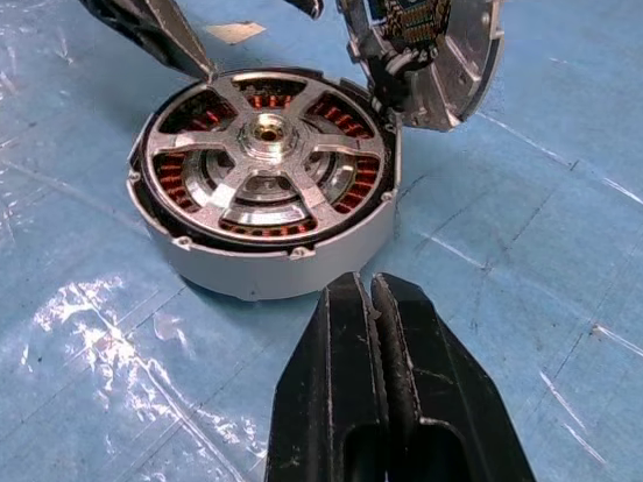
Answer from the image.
- I'm trying to figure out if the motor housing near (248, 270) or the spot at (255, 105) is closer to the camera. Which?
- That's the motor housing near (248, 270).
- Report the depth value at the spoked rotor near (262, 158).
- It's about 6 in away.
- What is the depth value of the spot at (354, 416)?
- 2 in.
- Work out how far the spot at (288, 314) is from the camera's viewpoint.
- It's roughly 6 in from the lens.
- The spot at (231, 47) — depth?
- Approximately 10 in.
